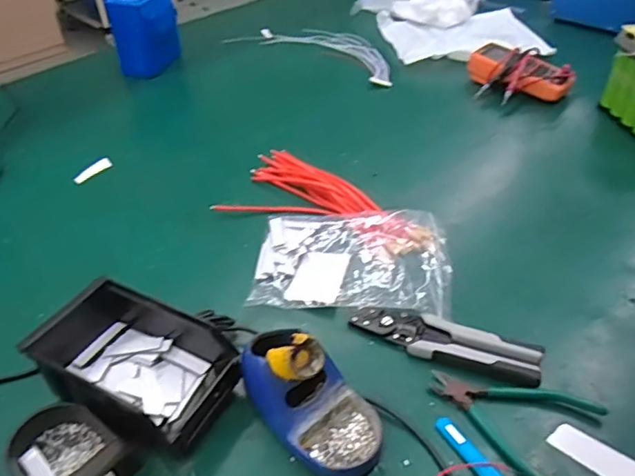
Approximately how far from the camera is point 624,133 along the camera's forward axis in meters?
0.873

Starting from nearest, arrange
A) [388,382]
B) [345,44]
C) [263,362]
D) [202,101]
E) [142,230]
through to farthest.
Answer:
1. [263,362]
2. [388,382]
3. [142,230]
4. [202,101]
5. [345,44]

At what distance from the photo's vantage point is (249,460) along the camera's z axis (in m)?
0.477

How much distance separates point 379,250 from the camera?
0.644 m

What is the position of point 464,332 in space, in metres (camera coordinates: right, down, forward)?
(0.153, 0.098, 0.558)

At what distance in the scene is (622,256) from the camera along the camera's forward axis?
0.689 m

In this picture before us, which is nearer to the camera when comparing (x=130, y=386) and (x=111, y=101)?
(x=130, y=386)

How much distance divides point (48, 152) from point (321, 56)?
565 millimetres

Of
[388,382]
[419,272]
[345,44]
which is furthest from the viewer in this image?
[345,44]

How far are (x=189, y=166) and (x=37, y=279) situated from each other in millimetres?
279

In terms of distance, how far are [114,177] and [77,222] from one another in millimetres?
104

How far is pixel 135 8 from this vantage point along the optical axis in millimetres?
968

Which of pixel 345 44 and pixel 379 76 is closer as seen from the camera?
pixel 379 76

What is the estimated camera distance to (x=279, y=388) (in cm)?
46.8

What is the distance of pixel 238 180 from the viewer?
79.1 cm

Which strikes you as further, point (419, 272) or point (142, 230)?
point (142, 230)

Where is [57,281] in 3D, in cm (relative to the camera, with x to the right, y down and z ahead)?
(-32.0, 5.3, 66.1)

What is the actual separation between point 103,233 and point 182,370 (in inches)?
11.45

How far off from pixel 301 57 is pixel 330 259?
2.065 ft

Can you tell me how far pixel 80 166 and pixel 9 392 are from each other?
392 mm

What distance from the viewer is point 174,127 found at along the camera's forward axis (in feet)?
3.052

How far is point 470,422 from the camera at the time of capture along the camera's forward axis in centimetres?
49.0

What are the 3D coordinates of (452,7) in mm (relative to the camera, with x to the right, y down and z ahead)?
(299, -512, 1191)
